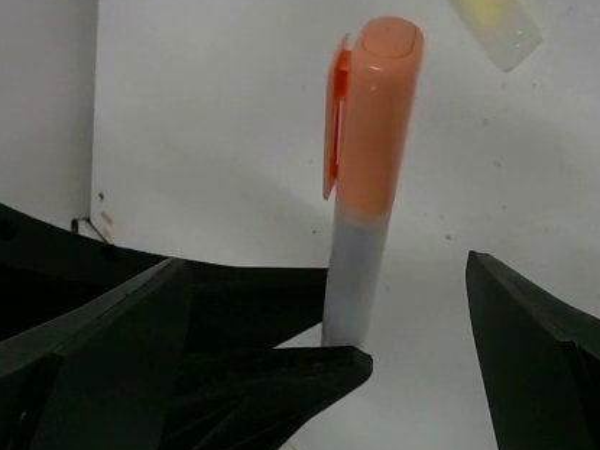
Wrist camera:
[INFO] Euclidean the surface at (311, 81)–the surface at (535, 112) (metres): 0.150
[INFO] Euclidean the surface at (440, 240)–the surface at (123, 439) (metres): 0.213
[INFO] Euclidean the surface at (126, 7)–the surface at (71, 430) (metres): 0.508
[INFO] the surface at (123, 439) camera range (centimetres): 11.1
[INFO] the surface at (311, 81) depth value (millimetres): 348
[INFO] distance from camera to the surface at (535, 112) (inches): 9.4
